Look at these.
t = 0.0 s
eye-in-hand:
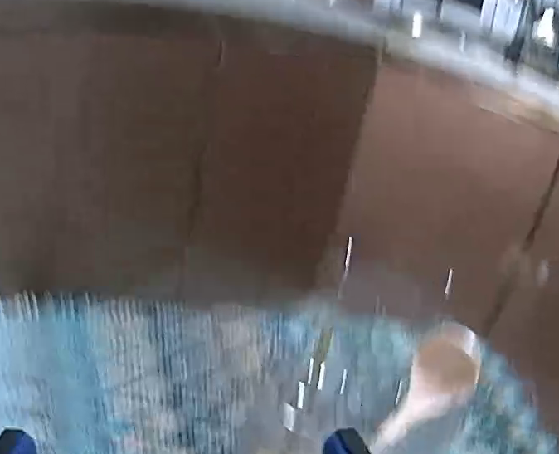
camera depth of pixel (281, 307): 117.1 cm.
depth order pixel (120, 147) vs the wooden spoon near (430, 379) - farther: Pixel (120, 147).
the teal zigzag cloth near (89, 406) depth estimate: 35.2 cm.
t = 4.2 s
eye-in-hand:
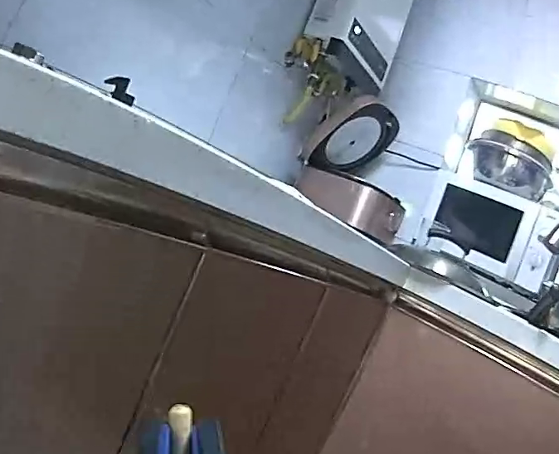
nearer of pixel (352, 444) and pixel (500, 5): Pixel (352, 444).
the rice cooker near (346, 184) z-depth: 138.2 cm.
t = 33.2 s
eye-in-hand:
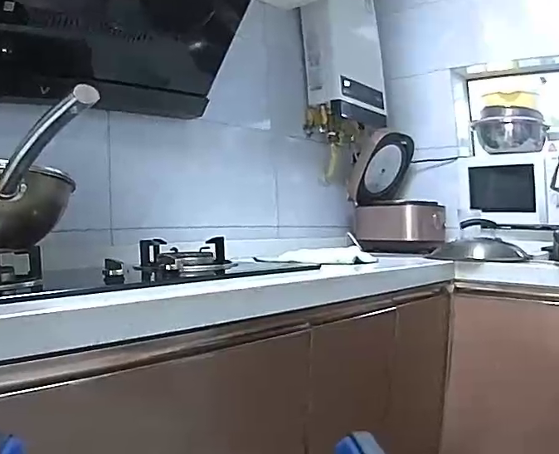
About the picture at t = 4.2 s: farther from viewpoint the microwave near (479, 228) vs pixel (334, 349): The microwave near (479, 228).
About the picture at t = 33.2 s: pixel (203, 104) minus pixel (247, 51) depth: -25.1 cm.
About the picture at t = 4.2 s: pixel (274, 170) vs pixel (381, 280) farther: Pixel (274, 170).
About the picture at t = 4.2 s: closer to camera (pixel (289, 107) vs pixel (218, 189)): Pixel (218, 189).
